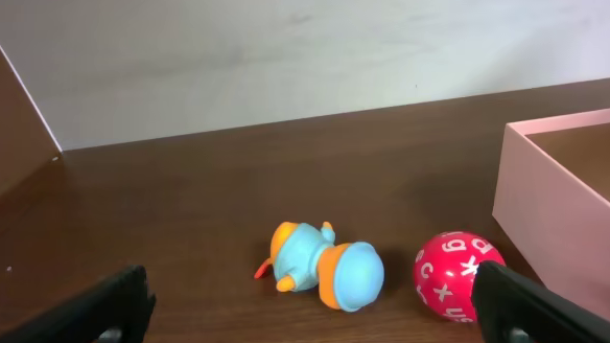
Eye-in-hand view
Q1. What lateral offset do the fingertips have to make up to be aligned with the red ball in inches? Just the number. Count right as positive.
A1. 3.8

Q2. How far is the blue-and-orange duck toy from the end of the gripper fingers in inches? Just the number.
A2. 7.6

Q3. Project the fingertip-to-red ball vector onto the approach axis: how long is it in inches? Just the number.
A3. 4.5

